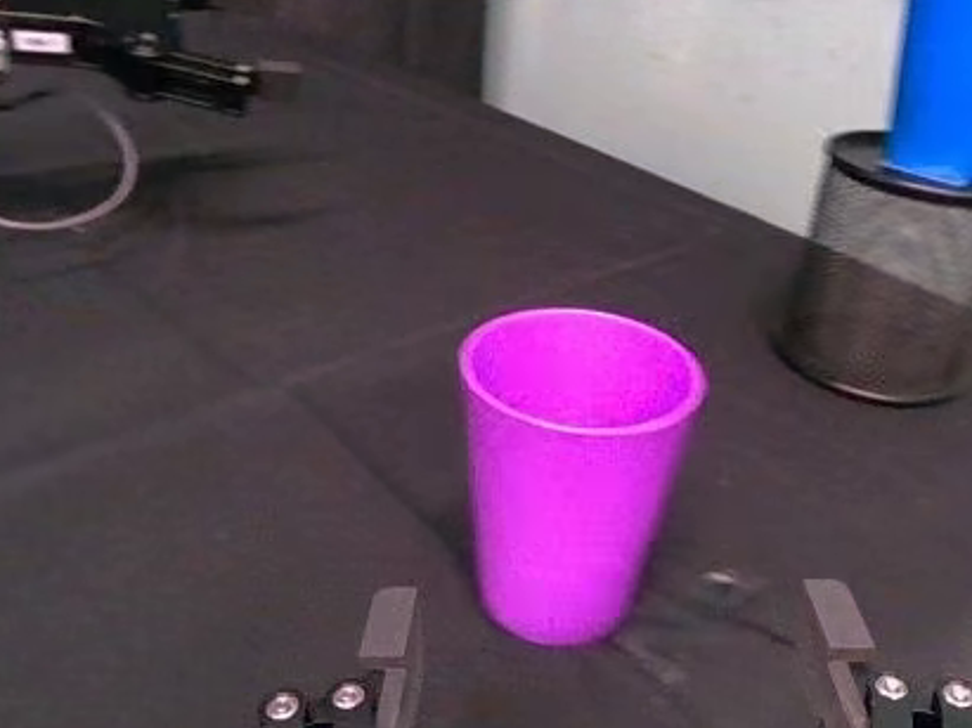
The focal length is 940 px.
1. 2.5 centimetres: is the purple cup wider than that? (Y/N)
Y.
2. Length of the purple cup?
~9.6 centimetres.
